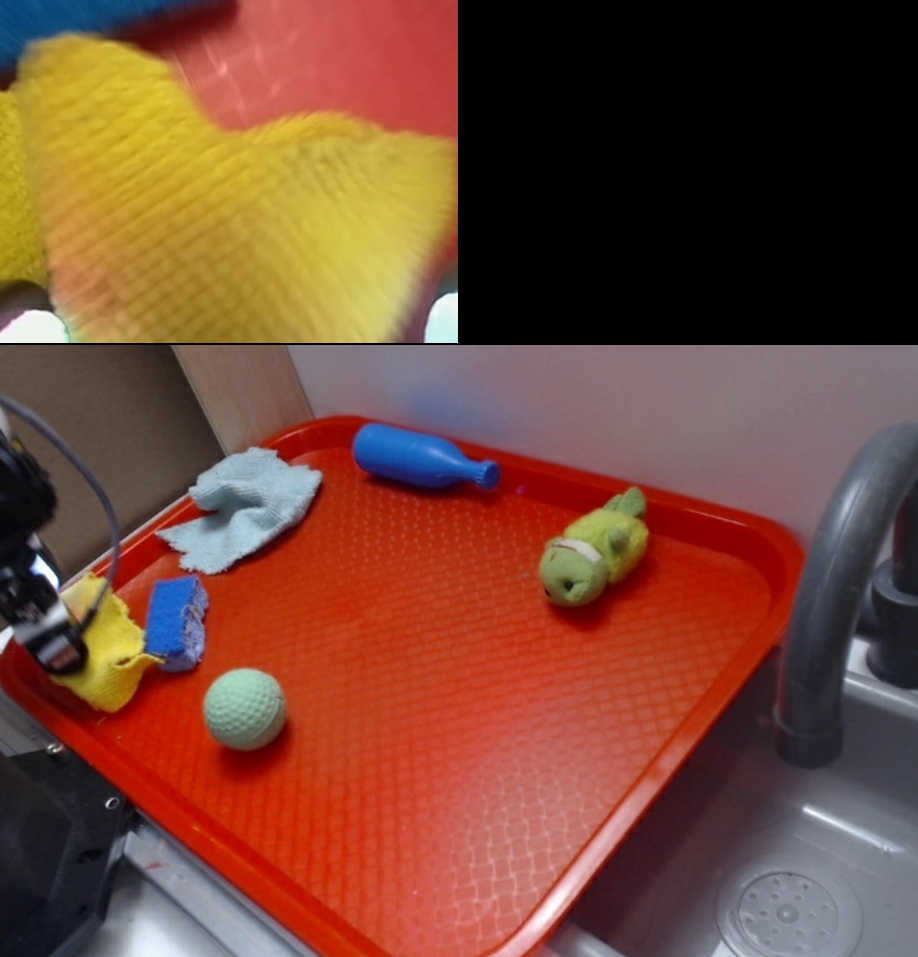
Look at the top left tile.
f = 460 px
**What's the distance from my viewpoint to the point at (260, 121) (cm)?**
Around 9.2 cm.

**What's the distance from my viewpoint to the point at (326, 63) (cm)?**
Around 9.3 cm.

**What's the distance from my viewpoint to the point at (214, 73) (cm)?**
Around 9.1 cm.

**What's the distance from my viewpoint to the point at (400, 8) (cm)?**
Around 9.5 cm.

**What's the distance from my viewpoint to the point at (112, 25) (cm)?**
Around 7.2 cm.

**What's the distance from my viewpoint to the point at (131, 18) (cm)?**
Around 7.2 cm.

